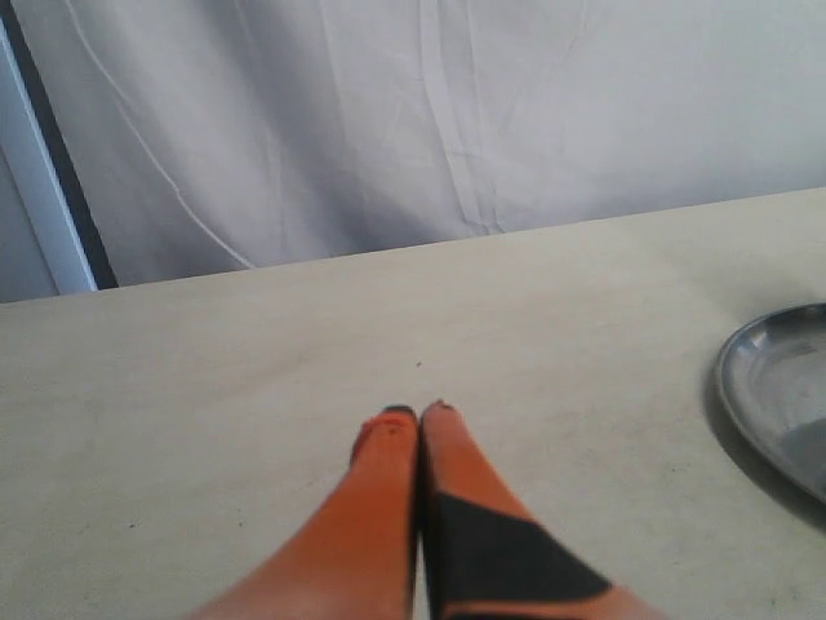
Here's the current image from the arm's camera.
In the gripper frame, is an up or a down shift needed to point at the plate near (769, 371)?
down

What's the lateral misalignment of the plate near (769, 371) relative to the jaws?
24.5 cm to the right

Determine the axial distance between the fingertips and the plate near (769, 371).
29.1 cm

